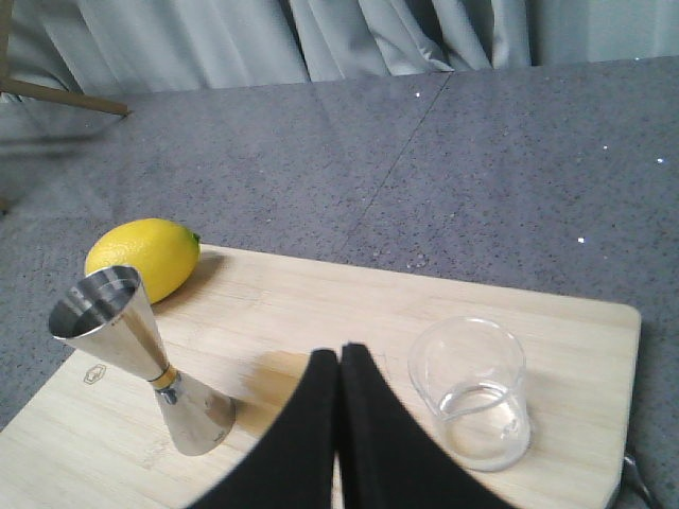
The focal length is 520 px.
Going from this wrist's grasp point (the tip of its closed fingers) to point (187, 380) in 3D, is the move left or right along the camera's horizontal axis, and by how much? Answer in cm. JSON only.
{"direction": "left", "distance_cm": 9.1}

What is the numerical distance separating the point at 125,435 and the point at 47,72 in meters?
0.845

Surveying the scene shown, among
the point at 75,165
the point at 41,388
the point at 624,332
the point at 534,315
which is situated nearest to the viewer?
the point at 624,332

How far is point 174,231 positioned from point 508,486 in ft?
0.936

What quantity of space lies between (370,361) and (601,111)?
444 mm

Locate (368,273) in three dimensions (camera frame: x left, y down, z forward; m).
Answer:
(-0.018, 0.021, 0.374)

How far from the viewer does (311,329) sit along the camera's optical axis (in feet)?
1.155

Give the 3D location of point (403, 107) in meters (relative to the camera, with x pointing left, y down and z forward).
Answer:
(-0.067, -0.150, 0.575)

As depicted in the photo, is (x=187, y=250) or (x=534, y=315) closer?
(x=534, y=315)

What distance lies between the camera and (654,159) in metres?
0.399

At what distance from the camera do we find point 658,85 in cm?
46.5

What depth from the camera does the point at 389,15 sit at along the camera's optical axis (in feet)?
1.900

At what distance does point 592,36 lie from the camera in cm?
53.4

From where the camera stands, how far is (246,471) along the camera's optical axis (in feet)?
0.227

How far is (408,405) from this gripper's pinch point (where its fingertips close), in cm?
18.4

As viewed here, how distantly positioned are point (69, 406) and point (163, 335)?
77 mm

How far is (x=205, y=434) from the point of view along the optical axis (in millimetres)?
304

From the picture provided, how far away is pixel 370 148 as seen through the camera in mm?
533

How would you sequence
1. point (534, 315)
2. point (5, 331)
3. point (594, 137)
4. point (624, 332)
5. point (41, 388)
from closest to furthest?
point (624, 332)
point (534, 315)
point (41, 388)
point (594, 137)
point (5, 331)

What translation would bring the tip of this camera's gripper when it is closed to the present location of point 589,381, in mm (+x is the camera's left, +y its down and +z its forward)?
(-125, 39, 150)

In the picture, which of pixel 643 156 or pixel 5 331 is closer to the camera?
pixel 643 156

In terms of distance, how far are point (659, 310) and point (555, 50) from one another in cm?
35.4

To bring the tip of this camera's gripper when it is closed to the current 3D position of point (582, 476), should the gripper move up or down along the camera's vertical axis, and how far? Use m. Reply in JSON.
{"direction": "down", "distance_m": 0.073}

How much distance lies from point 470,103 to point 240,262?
293 mm

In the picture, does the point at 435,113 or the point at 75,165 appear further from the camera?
the point at 75,165

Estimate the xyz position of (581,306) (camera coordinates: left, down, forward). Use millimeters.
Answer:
(-137, 36, 300)

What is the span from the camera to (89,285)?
0.270m
